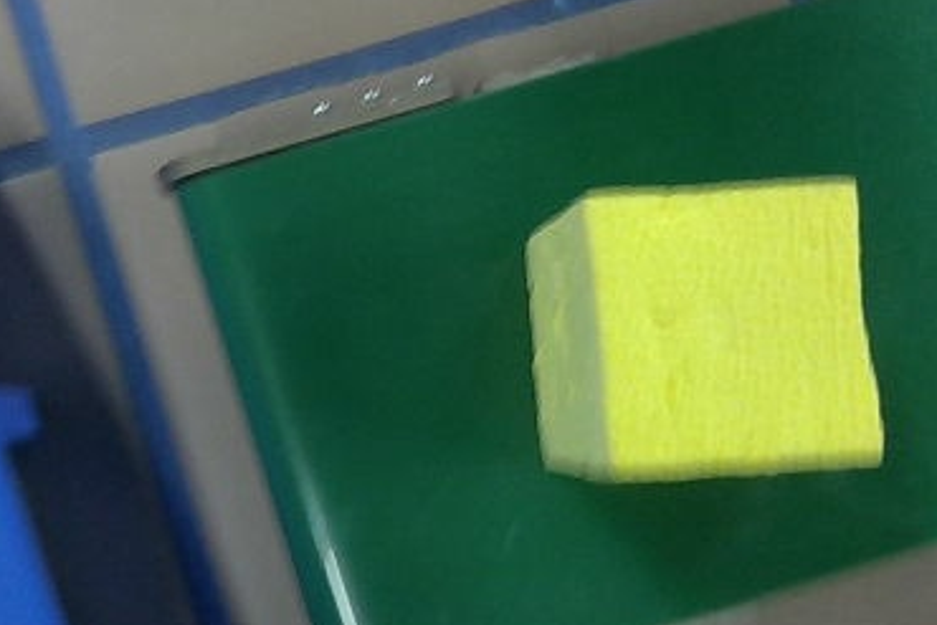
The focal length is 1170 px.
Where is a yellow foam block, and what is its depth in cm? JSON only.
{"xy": [697, 312], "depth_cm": 26.0}
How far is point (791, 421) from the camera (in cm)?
25.9
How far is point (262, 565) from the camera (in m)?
0.36
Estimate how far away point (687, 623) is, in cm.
29.2
